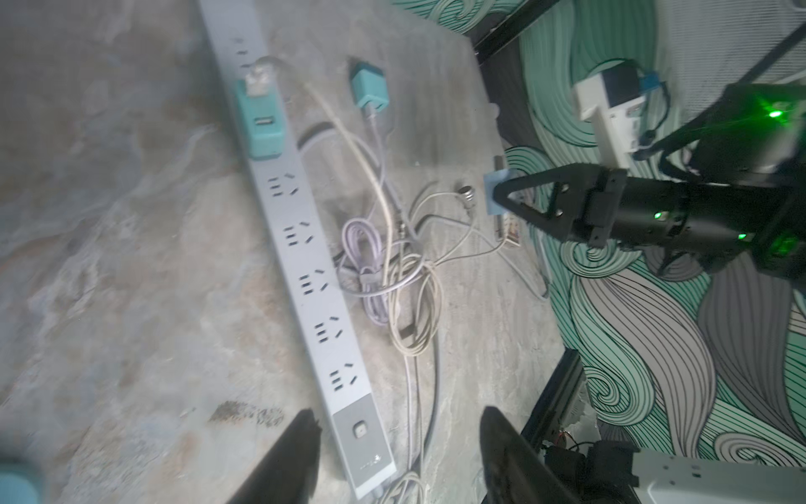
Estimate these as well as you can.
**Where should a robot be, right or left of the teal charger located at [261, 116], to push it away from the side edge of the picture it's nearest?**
left

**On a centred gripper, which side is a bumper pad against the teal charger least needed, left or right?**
right

